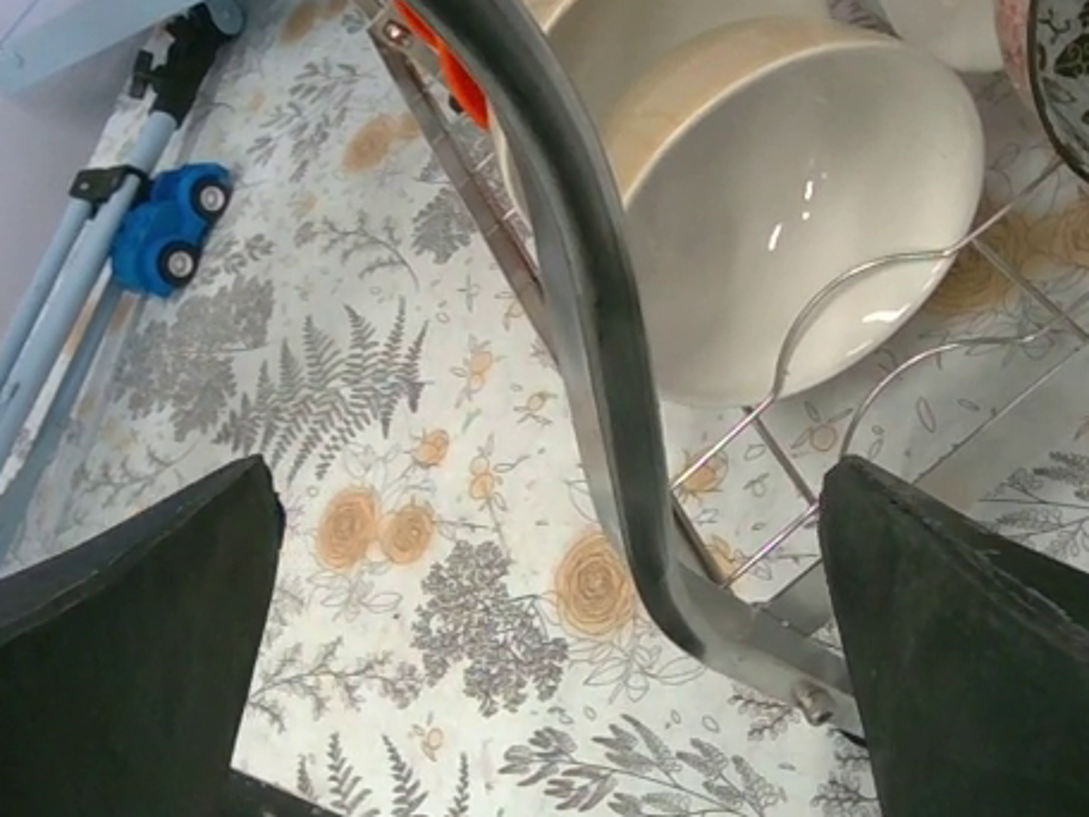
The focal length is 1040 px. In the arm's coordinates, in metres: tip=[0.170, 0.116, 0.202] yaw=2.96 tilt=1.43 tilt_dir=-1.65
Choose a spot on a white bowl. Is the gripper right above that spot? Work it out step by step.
White bowl: pixel (798, 137)
Spot straight below the gripper: (975, 705)
Gap right in the image ≈ 0.012 m (as if seen from straight overhead; perspective puts the point's pixel left of the landing spot)
Gap up in the image ≈ 0.127 m
Image right, in the arm's axes = (cos(yaw), sin(yaw)) = (cos(2.96), sin(2.96)) = (-0.984, 0.181)
Image up, in the arm's axes = (-sin(yaw), cos(yaw)) = (-0.181, -0.984)
Move = gap right × image right + gap up × image up = 0.012 × (-0.984, 0.181) + 0.127 × (-0.181, -0.984) = (-0.035, -0.123) m
Target = tip + move = (0.170, 0.116) + (-0.035, -0.123) = (0.135, -0.007) m
Length of the move = √((-0.035)² + (-0.123)²) = 0.128 m
Lined up (within 0.02 m)? 0.128 ≥ 0.02, so no
